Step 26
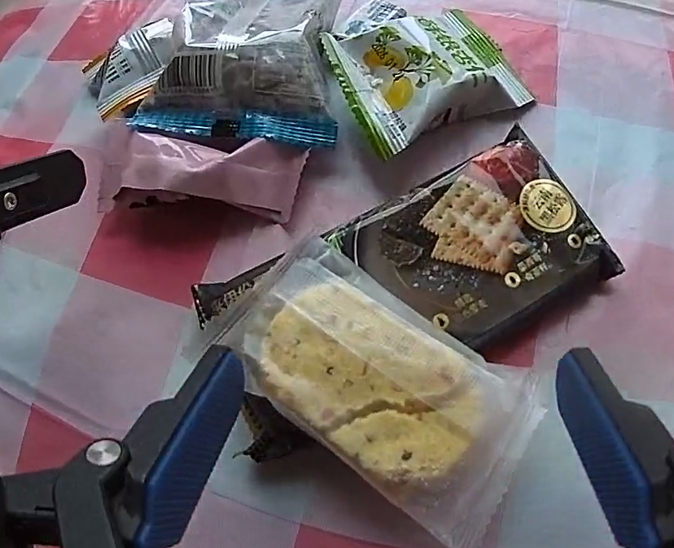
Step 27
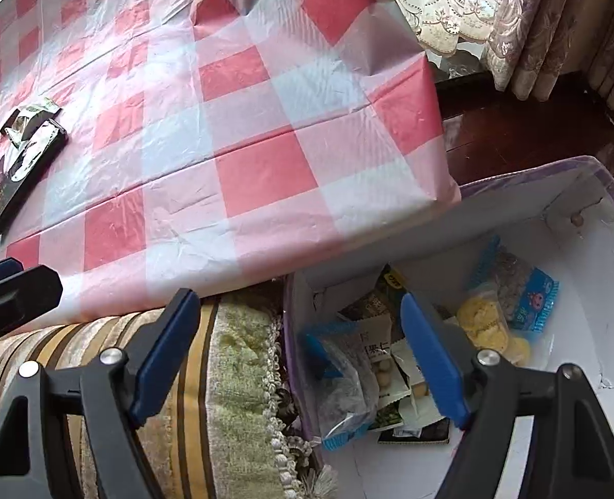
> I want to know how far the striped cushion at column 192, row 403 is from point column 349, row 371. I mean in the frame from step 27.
10.8 centimetres
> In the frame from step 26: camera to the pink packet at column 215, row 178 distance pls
16.5 centimetres
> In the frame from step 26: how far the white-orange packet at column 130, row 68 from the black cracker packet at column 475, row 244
16.1 centimetres
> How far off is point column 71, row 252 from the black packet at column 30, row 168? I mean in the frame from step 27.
12.1 centimetres
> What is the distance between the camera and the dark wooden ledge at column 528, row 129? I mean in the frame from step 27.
93.8 centimetres
